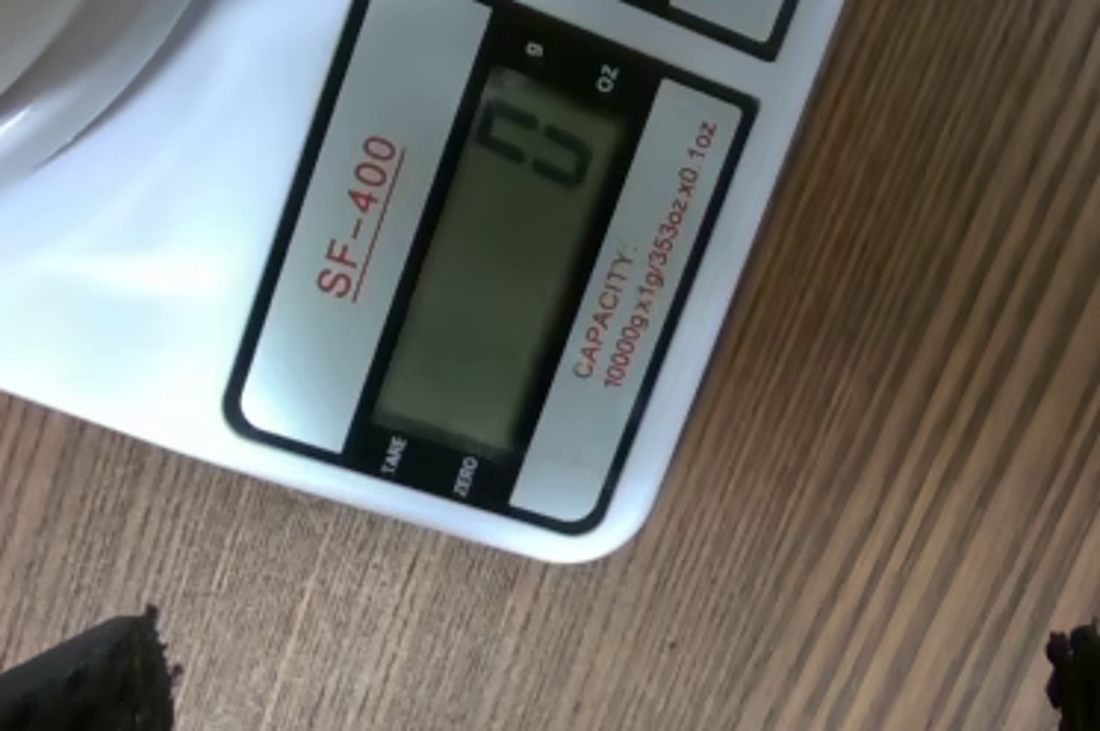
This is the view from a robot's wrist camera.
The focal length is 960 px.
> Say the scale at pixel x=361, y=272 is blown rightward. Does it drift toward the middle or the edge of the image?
the middle
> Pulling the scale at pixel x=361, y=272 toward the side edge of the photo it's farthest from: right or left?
right
